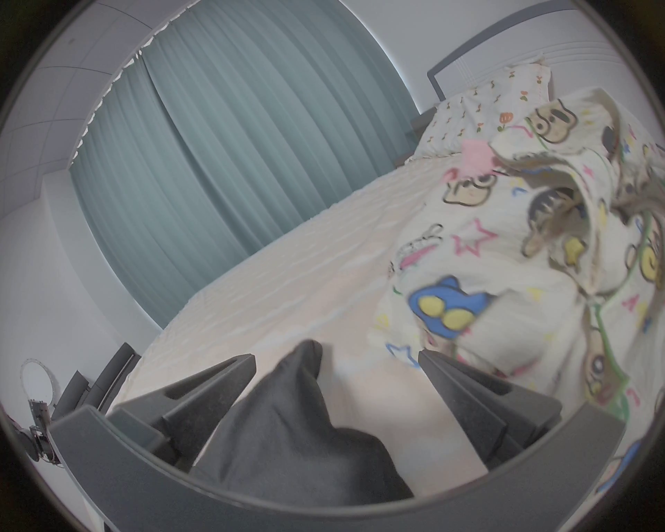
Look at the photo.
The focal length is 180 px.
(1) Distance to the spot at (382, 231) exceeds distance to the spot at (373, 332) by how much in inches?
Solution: 6.5 inches
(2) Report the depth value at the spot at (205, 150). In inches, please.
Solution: 38.2 inches
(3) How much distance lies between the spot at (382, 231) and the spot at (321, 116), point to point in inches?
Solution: 45.4 inches
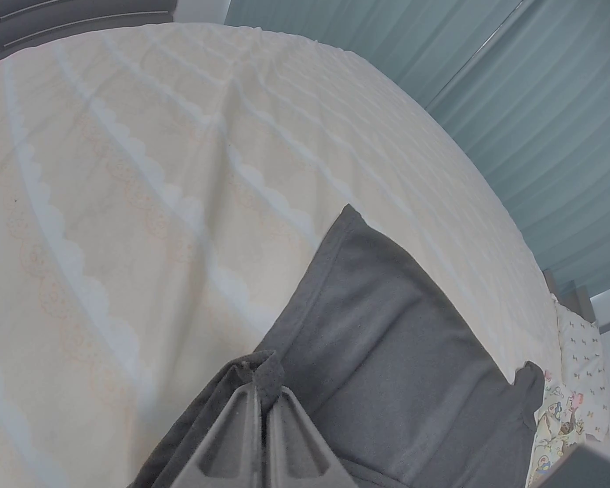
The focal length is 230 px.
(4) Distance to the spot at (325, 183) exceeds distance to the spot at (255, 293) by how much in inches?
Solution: 3.5 inches
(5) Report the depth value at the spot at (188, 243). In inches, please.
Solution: 4.7 inches
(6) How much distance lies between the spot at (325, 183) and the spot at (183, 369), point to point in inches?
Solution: 7.8 inches
